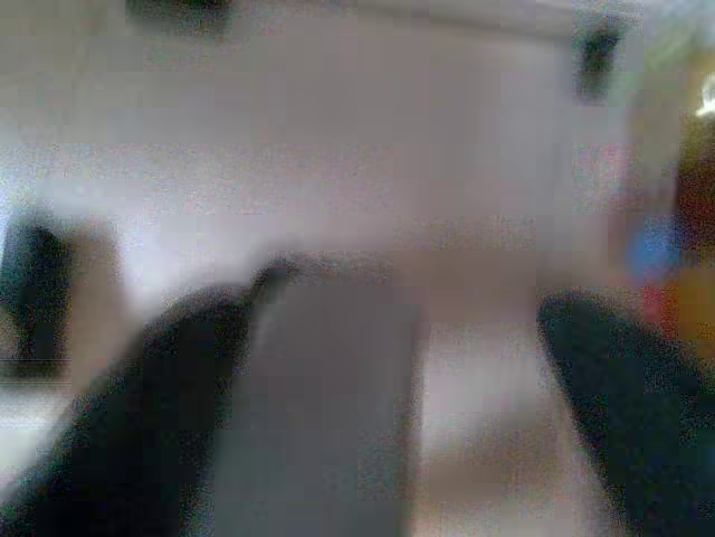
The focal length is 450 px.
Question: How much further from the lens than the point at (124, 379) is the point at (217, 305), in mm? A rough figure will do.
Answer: approximately 24mm

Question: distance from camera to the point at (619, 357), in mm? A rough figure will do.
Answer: approximately 74mm

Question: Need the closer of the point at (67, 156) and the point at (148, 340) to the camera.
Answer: the point at (148, 340)

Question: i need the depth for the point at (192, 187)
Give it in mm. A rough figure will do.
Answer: approximately 463mm

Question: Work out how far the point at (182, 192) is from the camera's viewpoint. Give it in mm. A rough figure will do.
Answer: approximately 463mm

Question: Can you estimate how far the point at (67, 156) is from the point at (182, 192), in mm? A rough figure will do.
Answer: approximately 127mm

